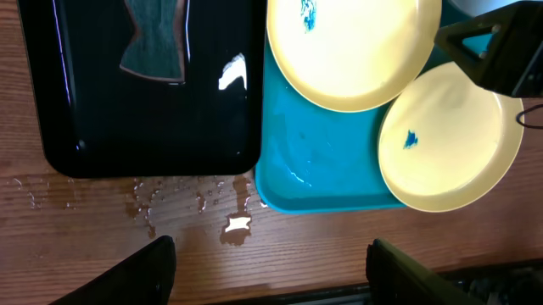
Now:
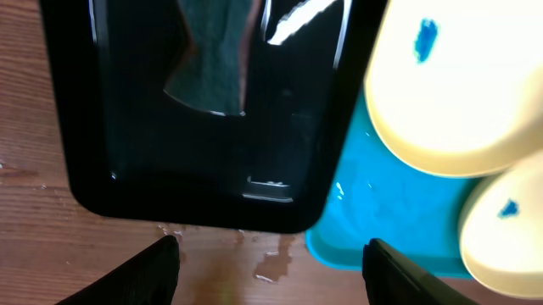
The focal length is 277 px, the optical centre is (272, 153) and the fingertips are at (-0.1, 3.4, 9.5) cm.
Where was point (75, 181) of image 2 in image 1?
[49, 148]
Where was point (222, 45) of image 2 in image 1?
[160, 24]
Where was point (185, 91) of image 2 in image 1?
[136, 63]
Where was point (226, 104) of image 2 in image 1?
[170, 70]
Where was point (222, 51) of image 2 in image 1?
[160, 29]
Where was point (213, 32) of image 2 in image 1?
[151, 14]
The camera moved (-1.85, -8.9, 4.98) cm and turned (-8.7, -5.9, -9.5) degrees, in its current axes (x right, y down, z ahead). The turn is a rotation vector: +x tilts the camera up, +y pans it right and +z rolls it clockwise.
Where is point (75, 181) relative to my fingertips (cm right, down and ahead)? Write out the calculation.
Same point in image 1: (49, 148)
Lens distortion: small
Corrected for the turn = (49, 148) rotated by (8.7, 5.9, 9.5) degrees = (95, 75)
Shift in y = 75 − 181 = -106 px
Pixels from centre = 75 − 153 = -78 px
Depth = (focal length × move down − pixels from centre × move ahead) ÷ shift = (277 × (-8.9) − (-78) × 4.98) ÷ (-106) = (-2465.3 − (-388.44)) ÷ (-106) = -2076.86 ÷ (-106) = 19.6 cm
Right of the camera ≈ -14.2 cm
Down from the camera ≈ 2.1 cm
From the fingertips = (right, down, depth) − fingertips = (-14.2, 2.1, 19.6) − (-0.1, 3.4, 9.5) = (-14.1, -1.3, 10.1) cm
Between the fingers? no
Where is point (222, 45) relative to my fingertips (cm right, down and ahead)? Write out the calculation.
Same point in image 1: (160, 24)
Lens distortion: small
Corrected for the turn = (160, 24) rotated by (8.7, 5.9, 9.5) degrees = (211, -42)
Shift in y = -42 − 45 = -87 px
Pixels from centre = -42 − 153 = -195 px
Depth = (focal length × move down − pixels from centre × move ahead) ÷ shift = (277 × (-8.9) − (-195) × 4.98) ÷ (-87) = (-2465.3 − (-971.1)) ÷ (-87) = -1494.2 ÷ (-87) = 17.2 cm
Right of the camera = (x − centre x) × depth ÷ focal length = (222 − 272) × 17.2 ÷ 277 = -3.1 cm
Down from the camera = (y − centre y) × depth ÷ focal length = (45 − 153) × 17.2 ÷ 277 = -6.7 cm
From the fingertips = (right, down, depth) − fingertips = (-3.1, -6.7, 17.2) − (-0.1, 3.4, 9.5) = (-3.0, -10.1, 7.7) cm
Between the fingers? no
